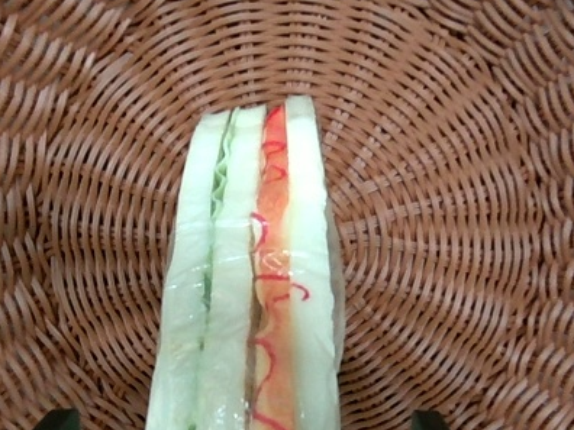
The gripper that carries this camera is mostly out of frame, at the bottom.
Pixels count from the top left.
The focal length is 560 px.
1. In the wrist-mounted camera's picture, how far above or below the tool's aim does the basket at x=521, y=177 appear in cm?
You need 6.6 cm up.
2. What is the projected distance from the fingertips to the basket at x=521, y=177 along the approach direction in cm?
Approximately 8.3 cm.
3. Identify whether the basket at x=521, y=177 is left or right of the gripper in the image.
Going by the photo, right.
